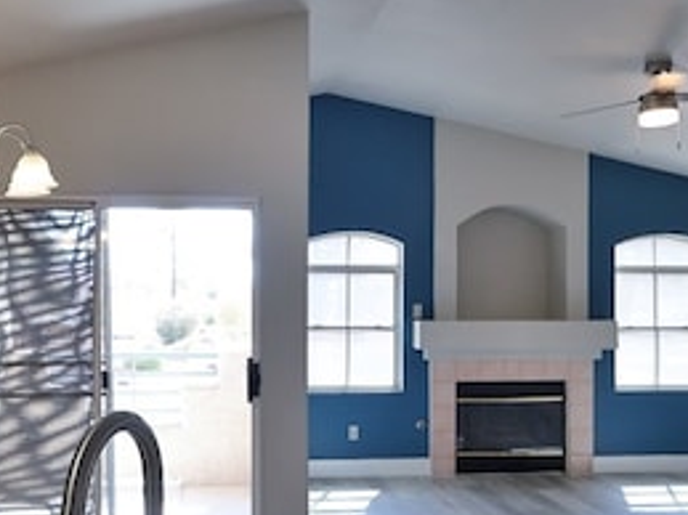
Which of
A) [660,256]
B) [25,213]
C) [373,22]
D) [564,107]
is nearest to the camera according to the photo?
[25,213]

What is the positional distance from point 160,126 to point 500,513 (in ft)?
11.7

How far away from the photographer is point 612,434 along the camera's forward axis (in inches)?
295

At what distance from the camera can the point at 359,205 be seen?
723cm

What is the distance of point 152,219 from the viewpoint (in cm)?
469

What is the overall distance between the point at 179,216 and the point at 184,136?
469 millimetres

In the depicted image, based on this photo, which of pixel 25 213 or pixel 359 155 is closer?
pixel 25 213

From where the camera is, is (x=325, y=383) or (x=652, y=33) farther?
(x=325, y=383)

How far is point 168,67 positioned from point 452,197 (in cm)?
347

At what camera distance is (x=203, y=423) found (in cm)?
599

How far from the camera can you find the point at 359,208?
7.24 meters

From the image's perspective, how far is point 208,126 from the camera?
454cm

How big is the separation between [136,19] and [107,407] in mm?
2047

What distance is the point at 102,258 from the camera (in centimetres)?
442

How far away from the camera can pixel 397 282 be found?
7.37 meters

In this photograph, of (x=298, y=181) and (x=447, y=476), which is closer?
(x=298, y=181)

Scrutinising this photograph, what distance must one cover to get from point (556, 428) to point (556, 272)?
4.54ft

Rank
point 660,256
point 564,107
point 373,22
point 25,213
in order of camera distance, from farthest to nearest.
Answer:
point 660,256
point 564,107
point 373,22
point 25,213

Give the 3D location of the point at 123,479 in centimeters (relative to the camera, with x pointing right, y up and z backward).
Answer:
(-136, -137, -489)

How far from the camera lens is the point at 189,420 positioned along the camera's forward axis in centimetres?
595

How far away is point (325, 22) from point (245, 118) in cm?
88

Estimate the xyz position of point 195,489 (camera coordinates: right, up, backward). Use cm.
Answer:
(-112, -173, -596)

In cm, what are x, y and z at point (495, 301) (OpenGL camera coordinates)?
(133, -41, -770)
